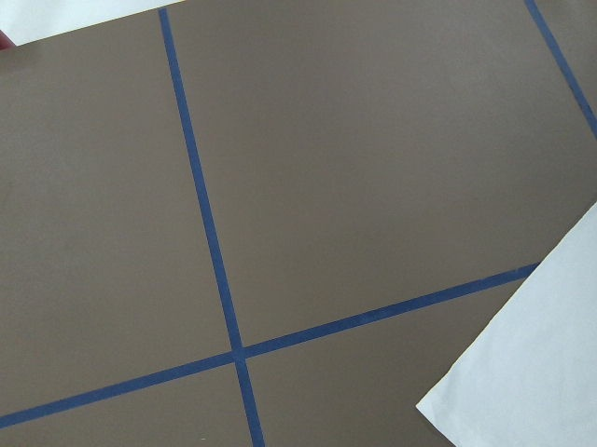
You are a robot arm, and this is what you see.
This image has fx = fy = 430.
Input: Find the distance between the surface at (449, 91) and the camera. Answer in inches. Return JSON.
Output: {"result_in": 18.0}
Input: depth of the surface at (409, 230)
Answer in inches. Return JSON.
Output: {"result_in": 16.5}
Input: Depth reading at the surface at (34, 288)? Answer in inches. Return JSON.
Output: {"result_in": 16.7}
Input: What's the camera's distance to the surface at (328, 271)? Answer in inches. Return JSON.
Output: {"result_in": 16.3}
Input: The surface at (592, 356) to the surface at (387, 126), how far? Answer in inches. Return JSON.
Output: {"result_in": 11.2}
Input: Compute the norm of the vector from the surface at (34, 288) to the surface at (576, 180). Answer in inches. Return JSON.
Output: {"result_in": 21.3}
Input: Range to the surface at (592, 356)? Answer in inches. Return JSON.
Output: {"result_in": 15.0}
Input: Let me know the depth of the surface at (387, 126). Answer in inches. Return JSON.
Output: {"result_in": 17.7}
